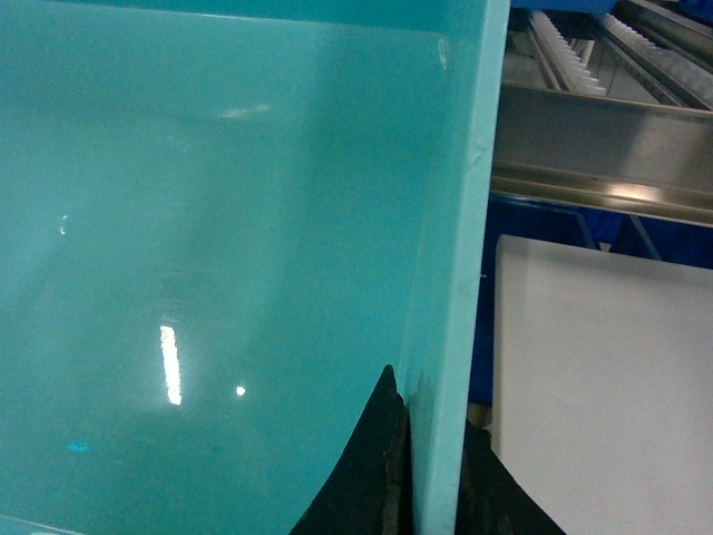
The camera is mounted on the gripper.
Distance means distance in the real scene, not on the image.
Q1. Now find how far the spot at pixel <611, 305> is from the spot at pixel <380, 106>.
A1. Roughly 41.0 cm.

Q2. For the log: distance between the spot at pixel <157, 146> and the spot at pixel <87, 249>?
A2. Roughly 5.1 cm.

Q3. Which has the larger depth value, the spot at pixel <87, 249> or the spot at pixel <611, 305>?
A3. The spot at pixel <611, 305>.

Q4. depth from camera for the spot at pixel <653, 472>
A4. Roughly 36.0 cm.

